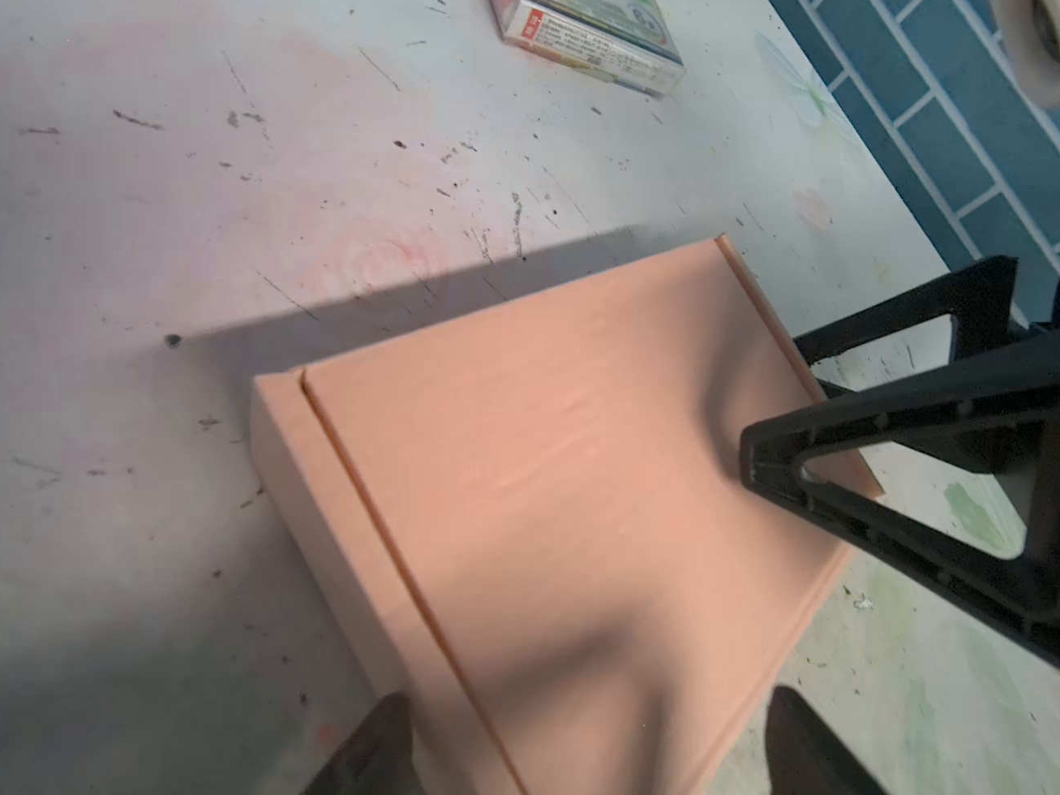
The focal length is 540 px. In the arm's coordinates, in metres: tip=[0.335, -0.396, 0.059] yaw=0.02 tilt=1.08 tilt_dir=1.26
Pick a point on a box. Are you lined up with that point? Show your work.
Box: pixel (560, 578)
Going straight down, the gripper lands at: (567, 716)
Gap right in the image ≈ -0.002 m
Gap up in the image ≈ 0.022 m
Image right, in the arm's axes = (cos(yaw), sin(yaw)) = (cos(0.02), sin(0.02)) = (1.000, 0.020)
Image up, in the arm's axes = (-sin(yaw), cos(yaw)) = (-0.020, 1.000)
Move = gap right × image right + gap up × image up = -0.002 × (1.000, 0.020) + 0.022 × (-0.020, 1.000) = (-0.002, 0.022) m
New position = tip + move = (0.335, -0.396) + (-0.002, 0.022) = (0.333, -0.374) m
Distance to move = √((-0.002)² + 0.022²) = 0.022 m
Lined up (within 0.02 m)? 0.022 ≥ 0.02, so no
